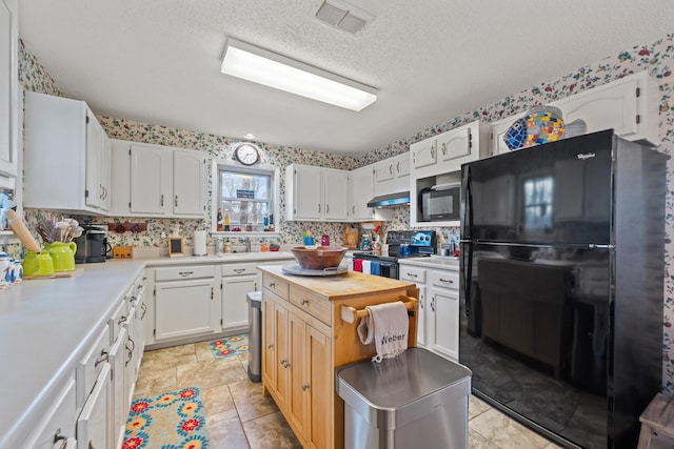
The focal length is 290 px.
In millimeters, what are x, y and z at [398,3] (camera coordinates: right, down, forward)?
(342, -1228, 1613)

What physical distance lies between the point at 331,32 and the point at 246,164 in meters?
2.45

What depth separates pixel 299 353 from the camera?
156 centimetres

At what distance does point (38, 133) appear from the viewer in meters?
2.06

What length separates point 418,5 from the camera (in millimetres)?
1628

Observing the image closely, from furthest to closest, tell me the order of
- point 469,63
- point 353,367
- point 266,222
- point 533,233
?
1. point 266,222
2. point 469,63
3. point 533,233
4. point 353,367

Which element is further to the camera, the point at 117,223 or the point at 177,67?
the point at 117,223

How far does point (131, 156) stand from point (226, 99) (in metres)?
1.33

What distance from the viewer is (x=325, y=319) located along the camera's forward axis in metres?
1.31

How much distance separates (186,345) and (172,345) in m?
0.14

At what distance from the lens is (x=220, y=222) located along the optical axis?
12.8 ft

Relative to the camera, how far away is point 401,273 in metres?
3.02

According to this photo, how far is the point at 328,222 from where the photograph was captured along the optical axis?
15.4 feet

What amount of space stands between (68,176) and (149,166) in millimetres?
1116

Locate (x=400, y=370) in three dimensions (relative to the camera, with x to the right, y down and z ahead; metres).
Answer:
(0.27, 0.63, 1.25)

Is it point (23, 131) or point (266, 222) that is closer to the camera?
point (23, 131)

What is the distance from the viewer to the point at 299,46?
6.49 ft

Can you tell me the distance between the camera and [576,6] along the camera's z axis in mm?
1627

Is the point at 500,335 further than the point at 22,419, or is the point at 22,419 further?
the point at 500,335

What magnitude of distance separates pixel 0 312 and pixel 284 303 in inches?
45.3

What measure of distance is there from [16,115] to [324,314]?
5.85 ft

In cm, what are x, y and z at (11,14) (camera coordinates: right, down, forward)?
(-154, -99, 137)

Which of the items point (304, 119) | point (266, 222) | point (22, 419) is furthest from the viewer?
point (266, 222)
